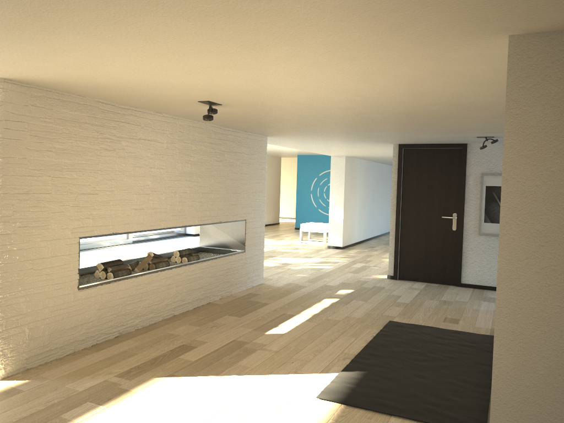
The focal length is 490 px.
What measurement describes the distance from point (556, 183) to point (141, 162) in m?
3.35

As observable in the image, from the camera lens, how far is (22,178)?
10.7ft

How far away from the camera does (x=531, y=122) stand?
1.92 metres

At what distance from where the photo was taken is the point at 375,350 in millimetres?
3948

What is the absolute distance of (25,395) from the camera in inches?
117

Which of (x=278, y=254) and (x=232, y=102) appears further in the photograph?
(x=278, y=254)

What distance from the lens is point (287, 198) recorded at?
61.5 ft

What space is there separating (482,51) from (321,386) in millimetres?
2257

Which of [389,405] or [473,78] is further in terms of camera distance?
[389,405]

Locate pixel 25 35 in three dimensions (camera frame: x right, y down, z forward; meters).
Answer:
(-1.13, -0.75, 2.15)

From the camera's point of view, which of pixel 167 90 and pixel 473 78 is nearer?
pixel 473 78

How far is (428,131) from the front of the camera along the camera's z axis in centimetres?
536

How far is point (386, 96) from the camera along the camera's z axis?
3326 millimetres

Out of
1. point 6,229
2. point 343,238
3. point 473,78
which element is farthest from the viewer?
point 343,238

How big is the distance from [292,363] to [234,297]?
2.13 metres

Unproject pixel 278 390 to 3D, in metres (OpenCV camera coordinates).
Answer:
(-0.02, 1.20, 3.15)

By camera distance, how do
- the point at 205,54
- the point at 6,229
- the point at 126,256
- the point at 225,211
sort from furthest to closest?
the point at 126,256 → the point at 225,211 → the point at 6,229 → the point at 205,54

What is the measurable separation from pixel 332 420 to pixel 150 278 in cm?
233

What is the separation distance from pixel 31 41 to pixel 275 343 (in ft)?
9.41

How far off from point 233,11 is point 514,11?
98 cm

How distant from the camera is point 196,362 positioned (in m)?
3.60

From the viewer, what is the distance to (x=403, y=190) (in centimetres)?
699

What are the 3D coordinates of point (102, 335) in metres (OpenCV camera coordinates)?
(-1.46, 1.06, 3.98)
